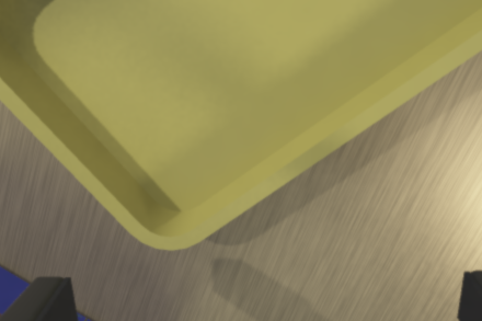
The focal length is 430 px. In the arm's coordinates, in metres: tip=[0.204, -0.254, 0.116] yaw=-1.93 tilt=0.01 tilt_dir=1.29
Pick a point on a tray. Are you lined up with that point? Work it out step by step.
Tray: pixel (252, 10)
Going straight down, the gripper lands at: (269, 209)
Error right in the picture ≈ -0.002 m
Error up in the picture ≈ 0.049 m
Picture right, in the arm's axes = (cos(yaw), sin(yaw)) = (cos(-1.93), sin(-1.93)) = (-0.352, -0.936)
Picture up, in the arm's axes = (-sin(yaw), cos(yaw)) = (0.936, -0.352)
Move = error right × picture right + error up × picture up = -0.002 × (-0.352, -0.936) + 0.049 × (0.936, -0.352) = (0.047, -0.015) m
New position = tip + move = (0.204, -0.254) + (0.047, -0.015) = (0.251, -0.269) m
Distance to move = √(0.047² + (-0.015)²) = 0.049 m
Lined up (within 0.02 m)? 0.049 ≥ 0.02, so no
